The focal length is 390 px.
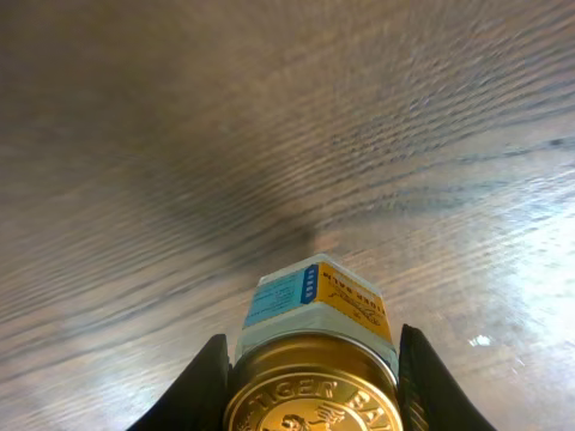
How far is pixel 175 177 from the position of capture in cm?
14.7

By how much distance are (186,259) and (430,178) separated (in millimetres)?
99

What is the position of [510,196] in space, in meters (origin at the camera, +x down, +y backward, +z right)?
(-0.007, -0.137, 0.080)

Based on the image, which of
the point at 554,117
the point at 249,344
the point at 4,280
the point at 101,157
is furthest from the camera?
the point at 4,280

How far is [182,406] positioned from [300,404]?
24mm

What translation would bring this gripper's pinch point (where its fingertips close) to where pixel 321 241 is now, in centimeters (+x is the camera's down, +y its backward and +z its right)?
(-2.5, -5.5, 1.2)

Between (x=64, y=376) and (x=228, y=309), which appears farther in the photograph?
(x=64, y=376)

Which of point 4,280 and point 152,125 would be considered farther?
point 4,280

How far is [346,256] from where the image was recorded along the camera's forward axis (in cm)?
15.1

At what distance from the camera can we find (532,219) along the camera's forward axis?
13.9 cm

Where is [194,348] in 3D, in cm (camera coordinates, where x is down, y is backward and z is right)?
(5.9, -17.2, -4.1)

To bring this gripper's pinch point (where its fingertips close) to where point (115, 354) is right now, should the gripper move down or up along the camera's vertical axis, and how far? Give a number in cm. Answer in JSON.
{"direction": "down", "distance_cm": 2.9}

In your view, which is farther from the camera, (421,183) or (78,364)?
(78,364)

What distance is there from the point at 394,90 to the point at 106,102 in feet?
0.337

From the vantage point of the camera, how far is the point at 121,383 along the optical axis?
183mm

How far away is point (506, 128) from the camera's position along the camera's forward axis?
0.130m

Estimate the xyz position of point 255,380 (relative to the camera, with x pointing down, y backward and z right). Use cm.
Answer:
(3.3, -7.7, -0.6)

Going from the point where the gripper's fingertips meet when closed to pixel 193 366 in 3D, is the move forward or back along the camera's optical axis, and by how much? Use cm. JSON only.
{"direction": "back", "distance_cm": 2.0}

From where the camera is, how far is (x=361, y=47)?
0.126 meters

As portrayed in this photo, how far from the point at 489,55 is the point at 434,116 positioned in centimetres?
2.5

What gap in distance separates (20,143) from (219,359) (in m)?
0.123

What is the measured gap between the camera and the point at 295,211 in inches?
5.78

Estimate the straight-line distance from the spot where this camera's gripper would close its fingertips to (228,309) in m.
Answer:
0.074

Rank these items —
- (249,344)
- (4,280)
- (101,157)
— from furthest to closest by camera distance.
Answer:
(4,280) > (101,157) > (249,344)

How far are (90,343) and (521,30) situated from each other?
0.209m

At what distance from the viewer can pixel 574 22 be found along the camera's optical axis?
118mm

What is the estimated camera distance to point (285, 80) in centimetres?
13.2
